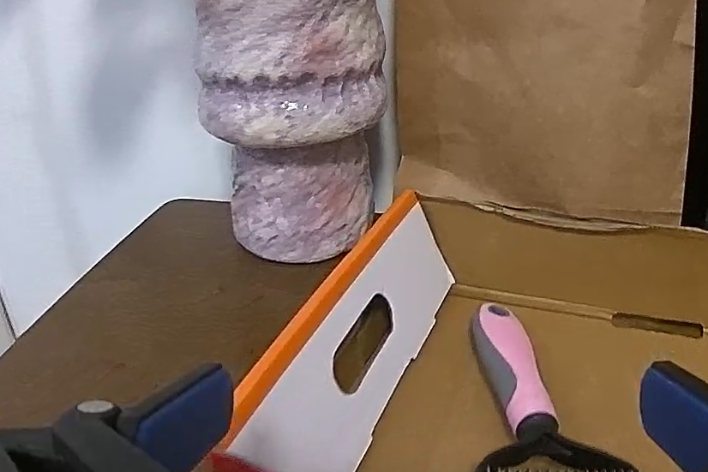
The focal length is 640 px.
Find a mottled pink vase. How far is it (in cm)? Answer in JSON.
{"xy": [295, 85], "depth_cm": 37.2}
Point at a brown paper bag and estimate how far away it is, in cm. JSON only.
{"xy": [541, 40], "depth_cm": 39.0}
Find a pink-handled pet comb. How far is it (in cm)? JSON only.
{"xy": [515, 384], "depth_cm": 29.4}
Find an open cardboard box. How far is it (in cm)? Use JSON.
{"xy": [663, 277], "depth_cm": 36.0}
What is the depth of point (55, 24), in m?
0.514
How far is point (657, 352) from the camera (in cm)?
35.0
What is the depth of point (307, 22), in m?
0.358
